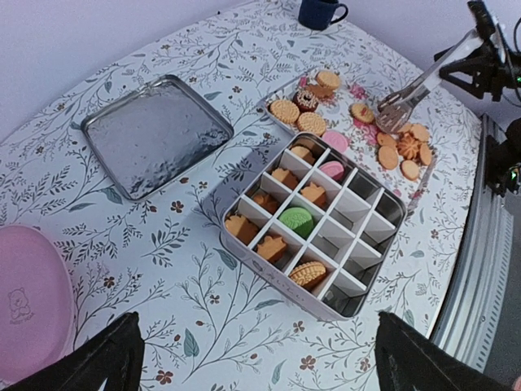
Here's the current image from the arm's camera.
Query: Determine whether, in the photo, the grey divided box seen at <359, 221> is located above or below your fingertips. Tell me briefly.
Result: The grey divided box seen at <359, 221> appears above the fingertips in the photo.
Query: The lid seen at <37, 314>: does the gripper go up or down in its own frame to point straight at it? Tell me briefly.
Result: It's down.
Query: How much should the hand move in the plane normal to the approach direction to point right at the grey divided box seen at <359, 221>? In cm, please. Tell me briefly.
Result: Move 12.9 cm right and 9.4 cm down.
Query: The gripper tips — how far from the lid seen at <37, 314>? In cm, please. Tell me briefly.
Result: About 31.9 cm straight-line.
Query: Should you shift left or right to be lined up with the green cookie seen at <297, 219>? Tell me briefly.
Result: Easy: right.
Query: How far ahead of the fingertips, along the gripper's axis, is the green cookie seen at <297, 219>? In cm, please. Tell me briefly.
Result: 21.5 cm forward.
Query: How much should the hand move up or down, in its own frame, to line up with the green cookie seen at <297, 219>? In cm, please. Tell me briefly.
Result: It's 8.1 cm down.
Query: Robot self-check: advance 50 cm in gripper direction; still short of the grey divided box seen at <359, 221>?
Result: Nope
